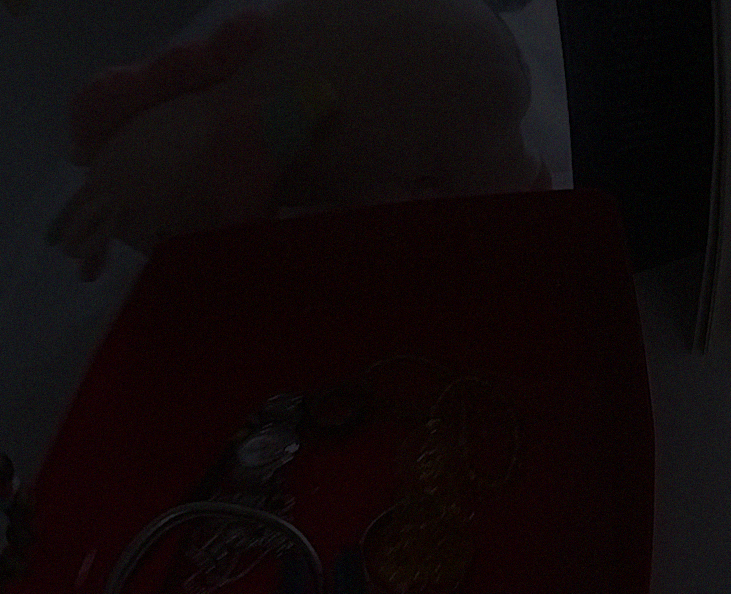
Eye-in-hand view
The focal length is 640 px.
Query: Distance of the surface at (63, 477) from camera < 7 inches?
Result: No
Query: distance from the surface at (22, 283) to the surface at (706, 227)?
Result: Approx. 21.5 inches
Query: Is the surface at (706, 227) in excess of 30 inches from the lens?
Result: No
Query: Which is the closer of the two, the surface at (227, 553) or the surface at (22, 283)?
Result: The surface at (227, 553)
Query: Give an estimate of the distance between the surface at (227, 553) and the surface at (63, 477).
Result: Approx. 3.4 inches
